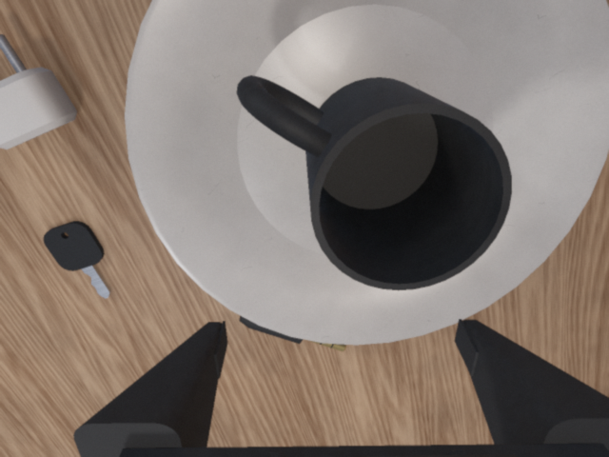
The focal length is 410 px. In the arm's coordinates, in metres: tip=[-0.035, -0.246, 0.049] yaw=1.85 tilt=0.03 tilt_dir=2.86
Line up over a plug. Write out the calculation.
Plug: pixel (30, 102)
Where the gripper would land: (321, 200)
Offset right in the picture: about -0.128 m
Offset up in the picture: about 0.057 m
Picture right, in the arm's axes = (cos(yaw), sin(yaw)) = (cos(1.85), sin(1.85)) = (-0.276, 0.961)
Picture up, in the arm's axes = (-sin(yaw), cos(yaw)) = (-0.961, -0.276)
Move = offset right * picture right + offset up * picture up = -0.128 * (-0.276, 0.961) + 0.057 * (-0.961, -0.276) = (-0.019, -0.139) m
New position = tip + move = (-0.035, -0.246) + (-0.019, -0.139) = (-0.054, -0.385) m
Length of the move = sqrt((-0.019)^2 + (-0.139)^2) = 0.140 m
Lined up before moving (within 0.02 m)? 0.140 >= 0.02, so no
